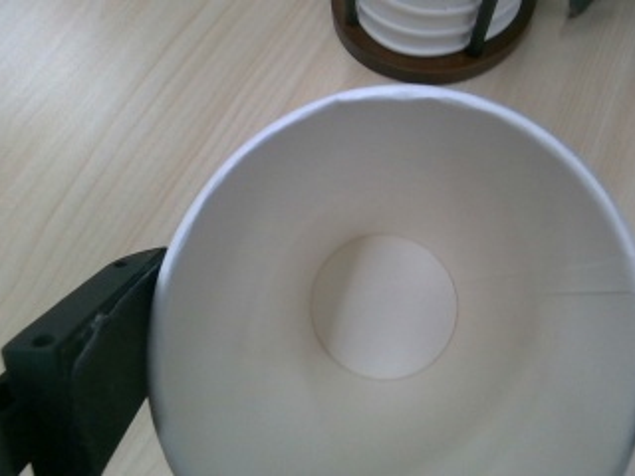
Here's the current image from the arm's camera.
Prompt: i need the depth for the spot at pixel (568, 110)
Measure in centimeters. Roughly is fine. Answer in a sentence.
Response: Relative to the camera, the spot at pixel (568, 110) sits at a depth of 21 centimeters.

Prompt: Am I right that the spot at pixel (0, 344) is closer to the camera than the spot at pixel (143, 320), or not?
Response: No.

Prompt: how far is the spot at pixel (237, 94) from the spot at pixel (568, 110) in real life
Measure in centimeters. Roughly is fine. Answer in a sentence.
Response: The Euclidean distance from the spot at pixel (568, 110) to the spot at pixel (237, 94) measures 17 centimeters.

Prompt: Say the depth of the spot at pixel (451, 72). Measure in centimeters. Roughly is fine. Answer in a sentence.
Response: Looking through the camera, the spot at pixel (451, 72) is about 21 centimeters away.

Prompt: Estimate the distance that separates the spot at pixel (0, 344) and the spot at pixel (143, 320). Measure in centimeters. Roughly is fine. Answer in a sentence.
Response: Going straight from the spot at pixel (0, 344) to the spot at pixel (143, 320) covers 17 centimeters.

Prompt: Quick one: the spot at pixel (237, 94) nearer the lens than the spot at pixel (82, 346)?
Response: No.

